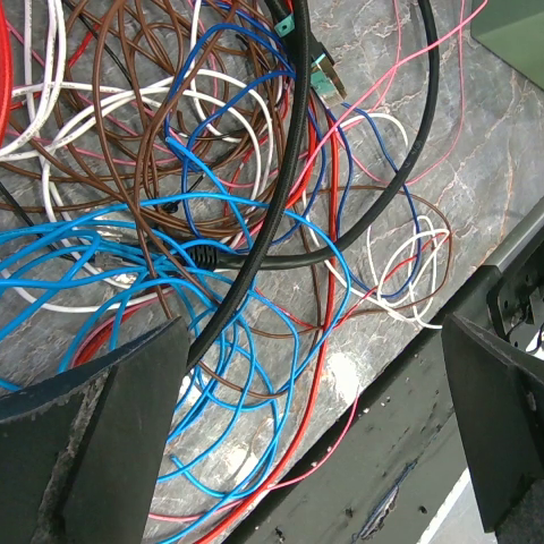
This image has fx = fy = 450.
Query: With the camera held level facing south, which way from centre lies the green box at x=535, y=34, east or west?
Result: west
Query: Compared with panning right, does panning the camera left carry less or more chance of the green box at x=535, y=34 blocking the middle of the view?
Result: less
